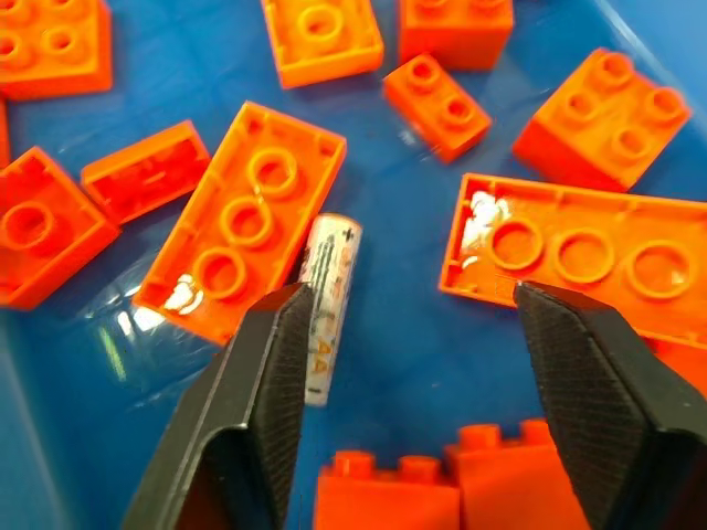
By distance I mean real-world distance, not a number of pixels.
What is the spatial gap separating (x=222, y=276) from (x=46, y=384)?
54mm

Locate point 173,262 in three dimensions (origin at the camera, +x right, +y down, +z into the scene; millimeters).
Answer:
(-46, -1, 114)

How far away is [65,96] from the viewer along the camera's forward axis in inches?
5.51

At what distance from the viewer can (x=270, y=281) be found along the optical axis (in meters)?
0.11

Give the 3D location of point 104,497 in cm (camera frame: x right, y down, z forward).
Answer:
(-6.0, 5.7, 10.6)

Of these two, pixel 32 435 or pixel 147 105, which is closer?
pixel 32 435

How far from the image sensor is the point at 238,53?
0.15 meters

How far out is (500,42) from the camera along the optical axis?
0.14 meters

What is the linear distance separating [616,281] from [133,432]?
0.13 meters

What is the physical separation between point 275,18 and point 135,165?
0.212 ft

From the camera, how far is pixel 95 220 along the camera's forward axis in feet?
0.38

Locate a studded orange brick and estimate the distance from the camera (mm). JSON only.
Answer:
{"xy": [242, 220], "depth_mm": 119}

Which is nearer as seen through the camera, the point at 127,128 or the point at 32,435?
the point at 32,435

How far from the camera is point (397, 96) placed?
0.14 metres

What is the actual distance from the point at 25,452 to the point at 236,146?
0.09 meters

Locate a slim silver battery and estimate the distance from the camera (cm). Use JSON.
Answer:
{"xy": [327, 307], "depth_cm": 11.3}

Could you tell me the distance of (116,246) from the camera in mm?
126

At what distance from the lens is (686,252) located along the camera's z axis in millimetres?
107
